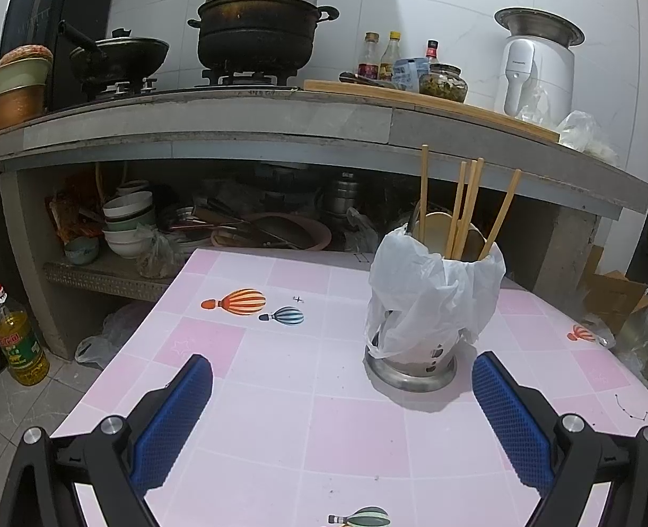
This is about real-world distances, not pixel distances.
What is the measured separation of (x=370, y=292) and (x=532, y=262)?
396 millimetres

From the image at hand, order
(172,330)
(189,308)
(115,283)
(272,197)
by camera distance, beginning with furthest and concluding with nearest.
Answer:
(272,197), (115,283), (189,308), (172,330)

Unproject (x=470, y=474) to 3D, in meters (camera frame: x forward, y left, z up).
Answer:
(0.242, -0.137, -0.204)

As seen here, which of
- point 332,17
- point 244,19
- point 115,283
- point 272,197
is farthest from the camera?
point 272,197

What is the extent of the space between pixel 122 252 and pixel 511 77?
3.626 feet

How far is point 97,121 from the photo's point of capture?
1.486ft

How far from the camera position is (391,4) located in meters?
0.772

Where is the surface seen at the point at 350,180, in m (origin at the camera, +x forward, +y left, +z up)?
(0.929, -0.075, 0.243)

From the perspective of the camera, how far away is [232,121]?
0.452 metres

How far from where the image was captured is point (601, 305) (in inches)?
31.53

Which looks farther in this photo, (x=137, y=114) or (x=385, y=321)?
(x=137, y=114)

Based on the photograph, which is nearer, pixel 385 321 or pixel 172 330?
pixel 385 321

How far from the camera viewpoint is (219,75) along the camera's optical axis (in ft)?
2.208

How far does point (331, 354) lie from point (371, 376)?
0.058m

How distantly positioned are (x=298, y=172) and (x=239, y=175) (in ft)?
0.598

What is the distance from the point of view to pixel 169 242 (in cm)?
71.5

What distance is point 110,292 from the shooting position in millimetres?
722

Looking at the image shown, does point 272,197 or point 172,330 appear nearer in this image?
point 172,330

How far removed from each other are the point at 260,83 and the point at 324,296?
20.20 inches

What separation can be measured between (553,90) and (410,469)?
0.904m

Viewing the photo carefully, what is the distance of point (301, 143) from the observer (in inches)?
18.27

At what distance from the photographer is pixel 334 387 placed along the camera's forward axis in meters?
0.347

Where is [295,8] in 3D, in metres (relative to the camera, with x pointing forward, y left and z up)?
(0.523, 0.069, 0.529)
